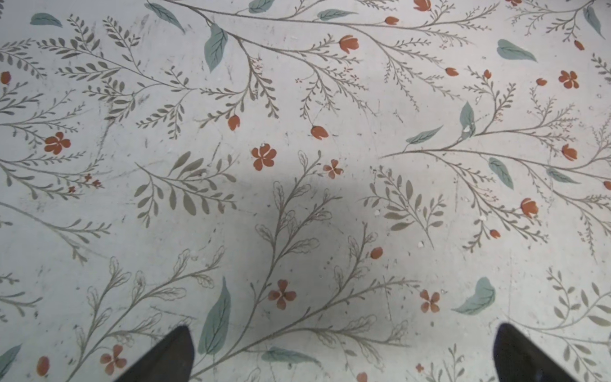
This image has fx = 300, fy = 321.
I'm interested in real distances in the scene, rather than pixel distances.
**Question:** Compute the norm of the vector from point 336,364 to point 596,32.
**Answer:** 31.0 cm

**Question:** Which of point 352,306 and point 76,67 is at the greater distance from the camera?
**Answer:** Point 76,67

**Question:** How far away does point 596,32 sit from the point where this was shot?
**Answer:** 21.6 cm

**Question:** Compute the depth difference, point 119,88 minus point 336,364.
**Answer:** 5.4 cm

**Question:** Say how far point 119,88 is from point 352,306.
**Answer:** 20.4 cm

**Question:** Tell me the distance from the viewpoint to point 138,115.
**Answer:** 21.3 cm

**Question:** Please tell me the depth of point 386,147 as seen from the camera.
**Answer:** 19.8 cm

